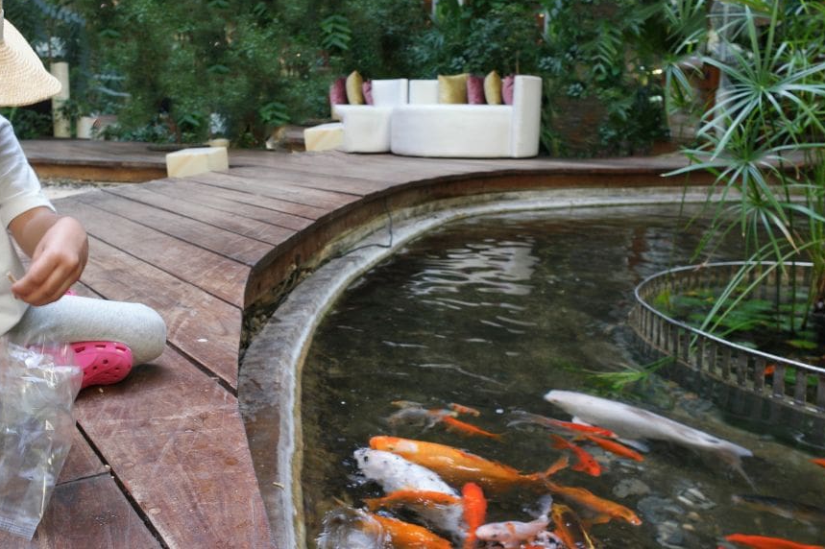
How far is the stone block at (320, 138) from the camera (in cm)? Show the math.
Edges: (303, 135), (342, 135)
True size ~ 33.2 cm
Apparent size = 342 - 303 = 39 px
Focal length ~ 860 px
Depth = focal length * true size / apparent size = 860 * 33.2 / 39 = 732.1 cm
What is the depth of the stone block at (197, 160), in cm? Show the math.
Edges: (165, 166), (228, 155)
True size ~ 40.9 cm
Apparent size = sqrt((228 - 165)**2 + (166 - 155)**2) = 64 px
Depth = focal length * true size / apparent size = 860 * 40.9 / 64 = 549.6 cm
